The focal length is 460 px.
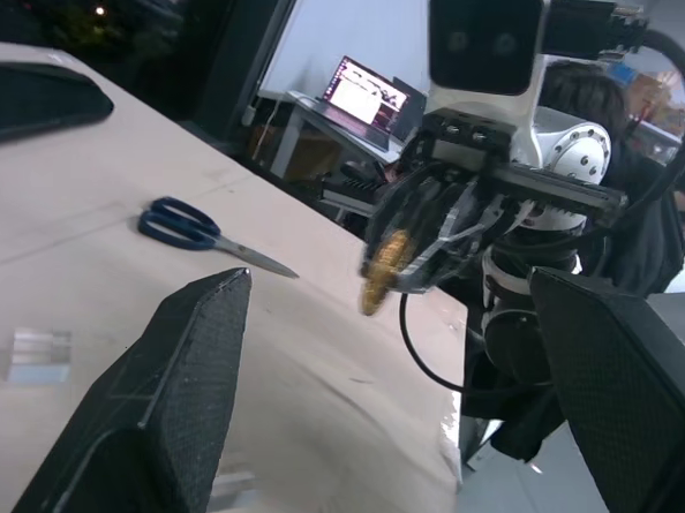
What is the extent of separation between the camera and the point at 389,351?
1.567ft

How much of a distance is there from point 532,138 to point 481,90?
31mm

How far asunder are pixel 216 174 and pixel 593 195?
22.09 inches

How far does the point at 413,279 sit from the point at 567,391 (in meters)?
0.05

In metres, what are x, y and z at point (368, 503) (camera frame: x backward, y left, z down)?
(-0.311, -0.018, 0.170)

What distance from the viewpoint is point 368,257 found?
0.13 meters

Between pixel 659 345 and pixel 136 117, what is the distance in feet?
2.42

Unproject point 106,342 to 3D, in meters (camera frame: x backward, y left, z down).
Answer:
(-0.312, 0.161, 0.059)

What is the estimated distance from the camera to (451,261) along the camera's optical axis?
5.49 inches

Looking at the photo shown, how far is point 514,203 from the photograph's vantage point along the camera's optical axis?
175mm

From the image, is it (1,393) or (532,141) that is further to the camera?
(1,393)

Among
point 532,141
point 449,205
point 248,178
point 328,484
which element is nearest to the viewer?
point 449,205

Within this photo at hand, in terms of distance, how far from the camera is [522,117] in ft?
0.61

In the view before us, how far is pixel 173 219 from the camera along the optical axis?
0.48m

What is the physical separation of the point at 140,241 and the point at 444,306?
0.41 m

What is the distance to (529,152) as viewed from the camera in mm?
195

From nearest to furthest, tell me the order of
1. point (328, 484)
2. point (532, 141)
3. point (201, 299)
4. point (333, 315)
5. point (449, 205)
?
point (201, 299) < point (449, 205) < point (532, 141) < point (328, 484) < point (333, 315)

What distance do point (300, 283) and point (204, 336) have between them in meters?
0.43

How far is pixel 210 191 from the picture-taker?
584 mm

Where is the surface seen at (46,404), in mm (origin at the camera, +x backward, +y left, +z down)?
(-259, 169, 84)

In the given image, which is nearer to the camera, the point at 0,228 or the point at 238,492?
the point at 238,492

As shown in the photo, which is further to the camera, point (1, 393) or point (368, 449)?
point (368, 449)

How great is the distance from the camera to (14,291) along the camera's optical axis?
31.1cm
